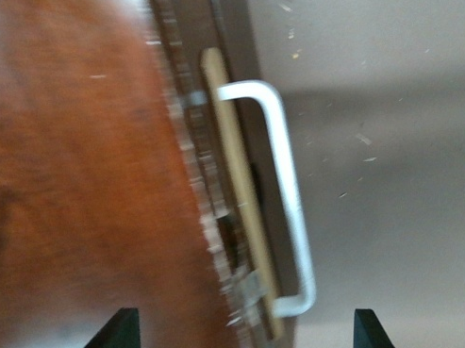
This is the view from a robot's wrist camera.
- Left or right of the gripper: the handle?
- Right
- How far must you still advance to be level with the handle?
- 9.1 cm
